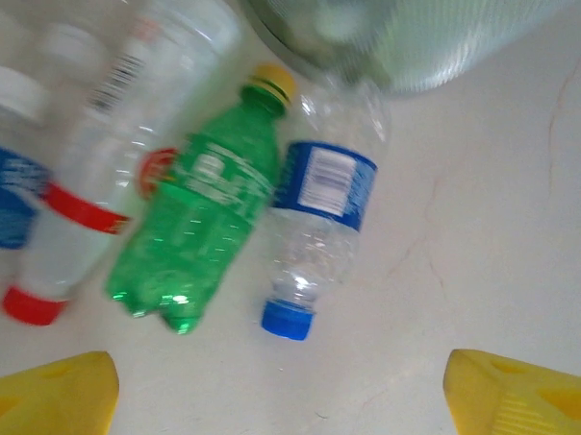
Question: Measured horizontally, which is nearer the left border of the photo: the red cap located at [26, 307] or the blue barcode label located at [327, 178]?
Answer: the red cap

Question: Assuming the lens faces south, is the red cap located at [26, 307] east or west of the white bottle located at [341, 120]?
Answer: east

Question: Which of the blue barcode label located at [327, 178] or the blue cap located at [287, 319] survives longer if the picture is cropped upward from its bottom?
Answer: the blue barcode label

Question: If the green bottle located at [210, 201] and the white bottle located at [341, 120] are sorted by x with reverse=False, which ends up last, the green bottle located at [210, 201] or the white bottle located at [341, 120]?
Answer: the white bottle

